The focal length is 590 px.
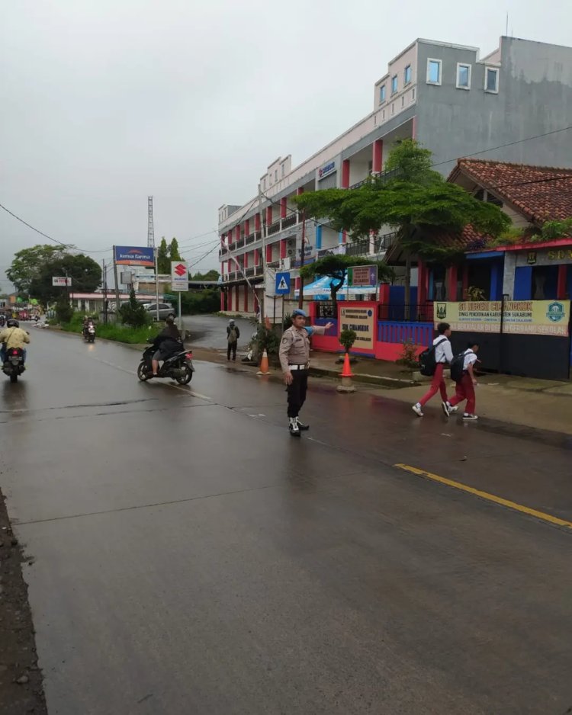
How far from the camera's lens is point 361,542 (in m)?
4.56

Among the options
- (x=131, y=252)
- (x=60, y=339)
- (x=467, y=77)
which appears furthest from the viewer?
(x=131, y=252)

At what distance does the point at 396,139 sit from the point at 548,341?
18583 mm

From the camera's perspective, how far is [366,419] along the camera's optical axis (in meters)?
9.98

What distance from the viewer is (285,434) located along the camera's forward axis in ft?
28.2

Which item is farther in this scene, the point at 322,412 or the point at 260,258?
the point at 260,258

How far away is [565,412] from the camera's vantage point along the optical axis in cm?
1062

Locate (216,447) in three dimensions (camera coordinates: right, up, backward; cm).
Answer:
(-90, -117, -771)

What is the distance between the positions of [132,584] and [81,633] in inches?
23.2

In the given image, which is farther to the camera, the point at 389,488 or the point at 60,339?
the point at 60,339

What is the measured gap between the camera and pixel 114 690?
2.81 metres

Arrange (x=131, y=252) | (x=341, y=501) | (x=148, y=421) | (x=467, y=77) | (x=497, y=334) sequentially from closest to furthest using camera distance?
(x=341, y=501) → (x=148, y=421) → (x=497, y=334) → (x=467, y=77) → (x=131, y=252)

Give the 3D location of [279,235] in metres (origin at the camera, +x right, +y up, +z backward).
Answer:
(-0.52, 9.83, -47.50)

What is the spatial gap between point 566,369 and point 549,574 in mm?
10351

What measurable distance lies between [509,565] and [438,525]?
822 millimetres

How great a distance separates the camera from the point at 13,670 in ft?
9.78

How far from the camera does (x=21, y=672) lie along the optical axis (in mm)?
2963

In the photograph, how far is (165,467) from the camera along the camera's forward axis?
6691mm

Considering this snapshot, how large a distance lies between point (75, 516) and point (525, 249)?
49.3ft

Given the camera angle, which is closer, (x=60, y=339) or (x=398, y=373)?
(x=398, y=373)

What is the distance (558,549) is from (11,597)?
385 cm

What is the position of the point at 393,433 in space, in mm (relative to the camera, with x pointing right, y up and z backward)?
(1592, -1127, -8789)

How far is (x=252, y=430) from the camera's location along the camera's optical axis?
8.89m
